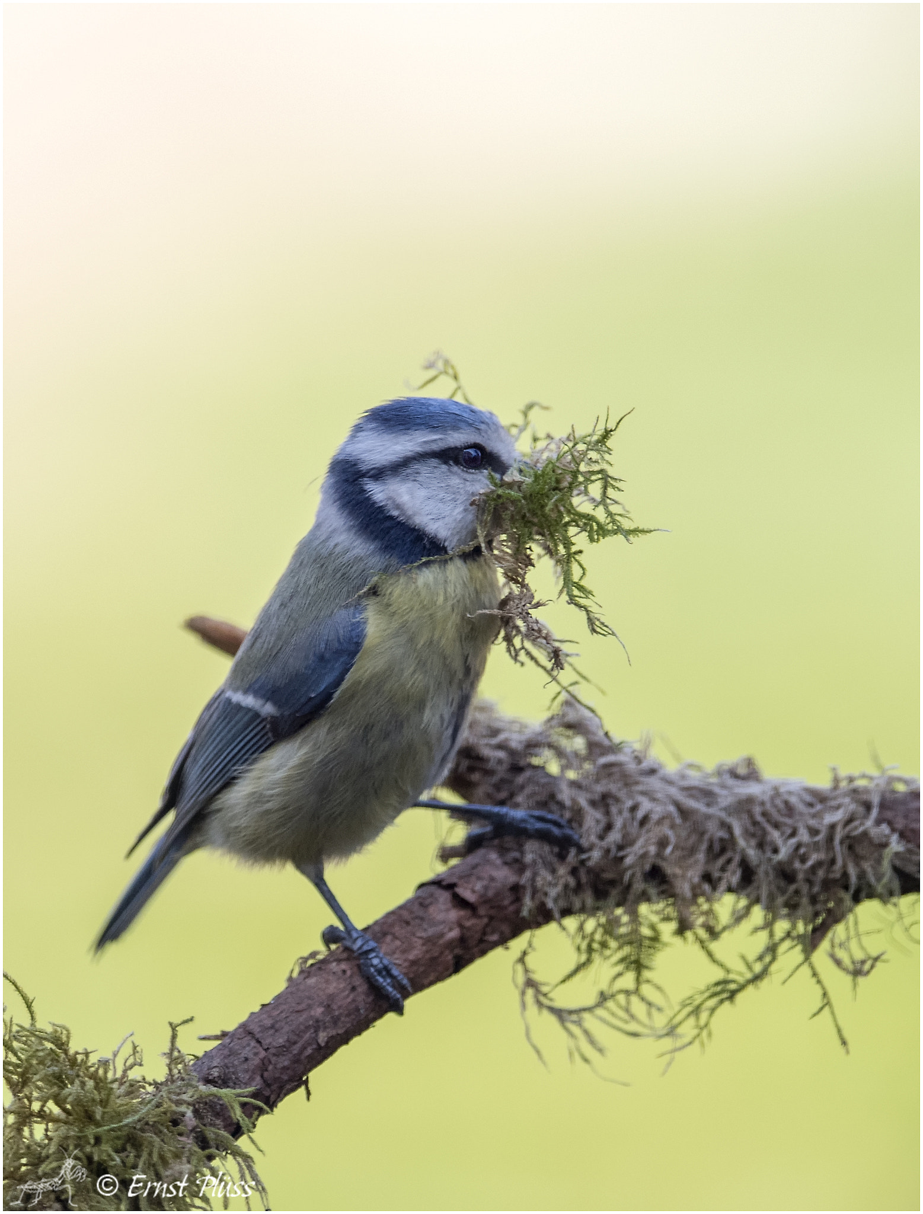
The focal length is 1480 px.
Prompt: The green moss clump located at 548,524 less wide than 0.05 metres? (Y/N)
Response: Y

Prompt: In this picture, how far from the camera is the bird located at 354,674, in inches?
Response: 9.7 inches

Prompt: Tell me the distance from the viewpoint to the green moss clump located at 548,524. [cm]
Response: 23.7 centimetres

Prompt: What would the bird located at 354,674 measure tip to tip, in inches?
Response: 4.4 inches

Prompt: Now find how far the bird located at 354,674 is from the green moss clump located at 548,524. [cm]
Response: 4.1 centimetres

